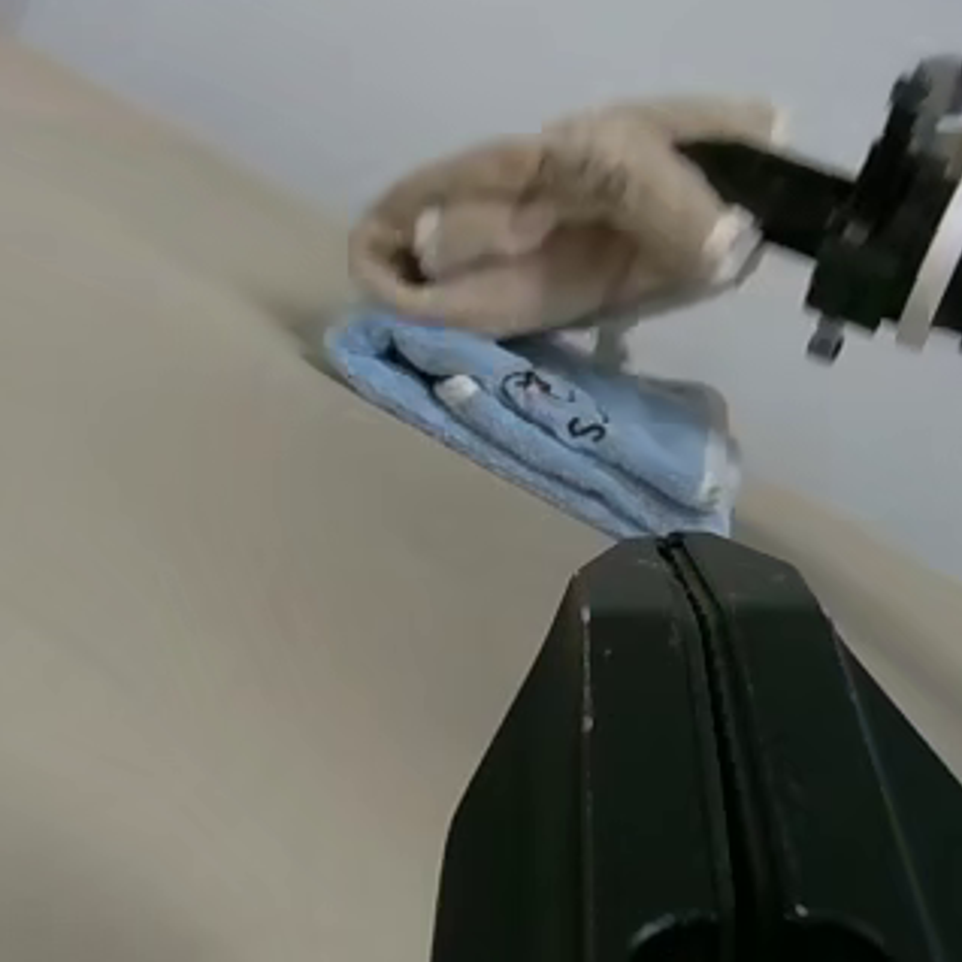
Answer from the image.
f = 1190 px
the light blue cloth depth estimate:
415 mm
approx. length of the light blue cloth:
155 mm
